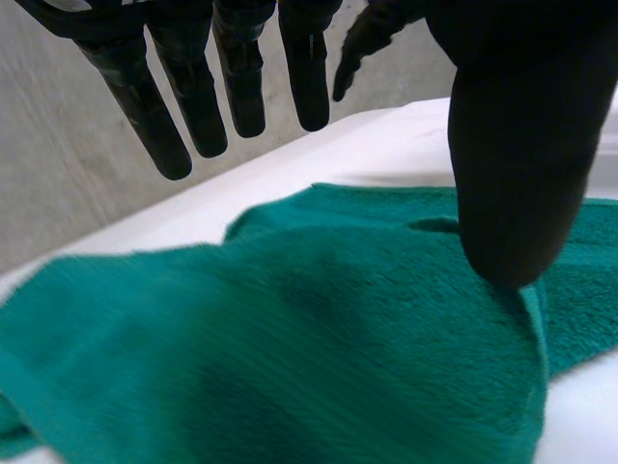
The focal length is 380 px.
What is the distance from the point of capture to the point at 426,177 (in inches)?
16.22

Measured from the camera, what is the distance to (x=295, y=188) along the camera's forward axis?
0.513 metres

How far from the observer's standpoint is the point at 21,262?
60.3 cm

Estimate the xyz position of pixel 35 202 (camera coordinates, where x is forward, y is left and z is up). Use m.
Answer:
(0.602, 0.440, 0.052)

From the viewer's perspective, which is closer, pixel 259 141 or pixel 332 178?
pixel 332 178

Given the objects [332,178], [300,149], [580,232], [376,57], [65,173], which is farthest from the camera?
[376,57]

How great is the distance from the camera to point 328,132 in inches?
32.81

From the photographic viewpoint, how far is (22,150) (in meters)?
0.582

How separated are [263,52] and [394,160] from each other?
0.473 m

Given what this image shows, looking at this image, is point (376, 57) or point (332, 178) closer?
point (332, 178)

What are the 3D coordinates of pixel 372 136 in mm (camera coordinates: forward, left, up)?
(665, -109, 173)

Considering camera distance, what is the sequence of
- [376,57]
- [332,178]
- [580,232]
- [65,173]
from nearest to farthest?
[580,232] < [332,178] < [65,173] < [376,57]

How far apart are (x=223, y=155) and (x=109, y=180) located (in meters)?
0.224

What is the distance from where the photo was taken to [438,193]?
1.189 feet

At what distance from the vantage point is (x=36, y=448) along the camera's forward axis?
21.5 centimetres

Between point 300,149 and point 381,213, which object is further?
point 300,149

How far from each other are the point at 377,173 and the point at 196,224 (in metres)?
0.245

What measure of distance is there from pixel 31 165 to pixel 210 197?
283 millimetres

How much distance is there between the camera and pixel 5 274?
589 millimetres

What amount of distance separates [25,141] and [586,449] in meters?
0.736

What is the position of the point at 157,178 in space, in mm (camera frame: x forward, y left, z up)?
(714, 287, 107)

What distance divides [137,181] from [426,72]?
0.895 m

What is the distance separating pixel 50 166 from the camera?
0.607 m
